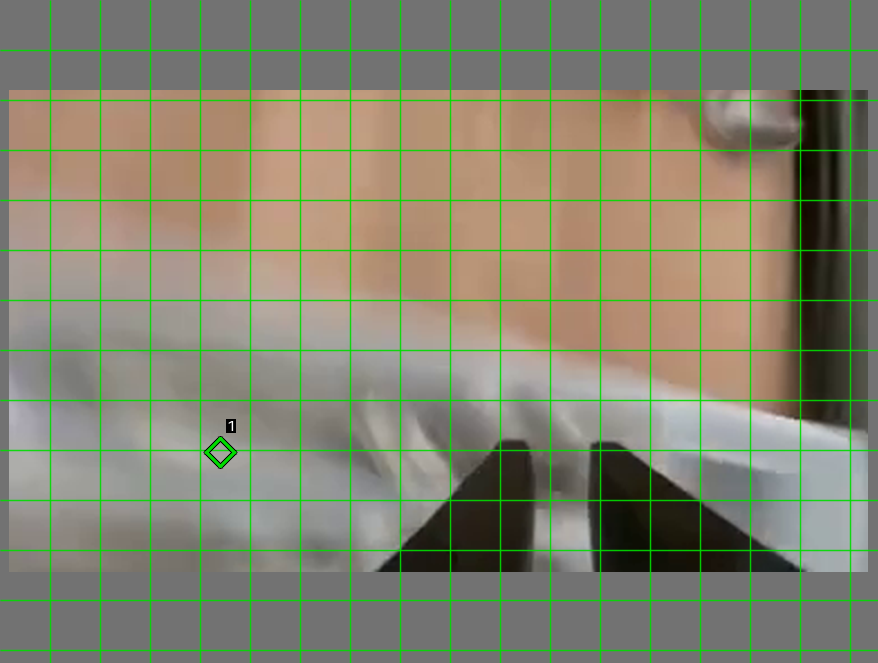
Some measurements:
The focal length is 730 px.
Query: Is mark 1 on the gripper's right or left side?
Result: left
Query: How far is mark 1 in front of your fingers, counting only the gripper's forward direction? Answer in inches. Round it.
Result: 5
